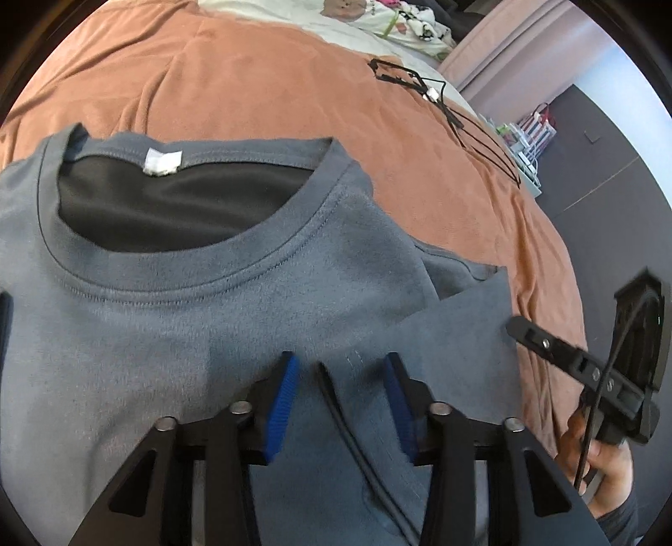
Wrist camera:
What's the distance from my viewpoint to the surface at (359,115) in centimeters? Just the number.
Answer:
19.0
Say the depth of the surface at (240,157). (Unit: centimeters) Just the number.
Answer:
11.8
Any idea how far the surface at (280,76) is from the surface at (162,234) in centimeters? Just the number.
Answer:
18.6
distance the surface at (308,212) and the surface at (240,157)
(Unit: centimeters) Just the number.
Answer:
4.9
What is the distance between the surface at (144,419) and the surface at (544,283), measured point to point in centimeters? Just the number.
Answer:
40.7
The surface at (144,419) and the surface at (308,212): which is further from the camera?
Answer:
surface at (308,212)
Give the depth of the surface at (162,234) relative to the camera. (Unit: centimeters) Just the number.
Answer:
9.2
